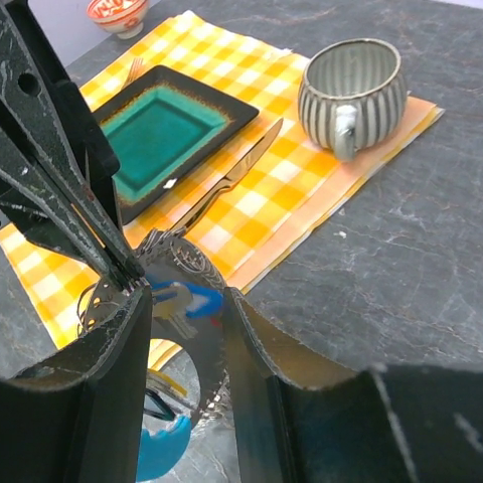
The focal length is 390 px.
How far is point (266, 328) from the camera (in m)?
0.103
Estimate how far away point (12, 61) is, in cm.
14.0
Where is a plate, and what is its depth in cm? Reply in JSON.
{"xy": [168, 120], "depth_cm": 50.8}
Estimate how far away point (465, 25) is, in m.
0.459
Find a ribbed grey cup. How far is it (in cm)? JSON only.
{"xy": [336, 74], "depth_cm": 39.7}
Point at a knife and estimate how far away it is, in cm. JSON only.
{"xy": [239, 170], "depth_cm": 43.1}
